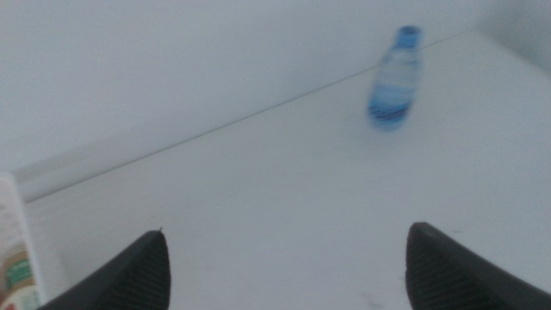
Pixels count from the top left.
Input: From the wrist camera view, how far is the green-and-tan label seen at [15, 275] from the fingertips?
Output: 45.0 centimeters.
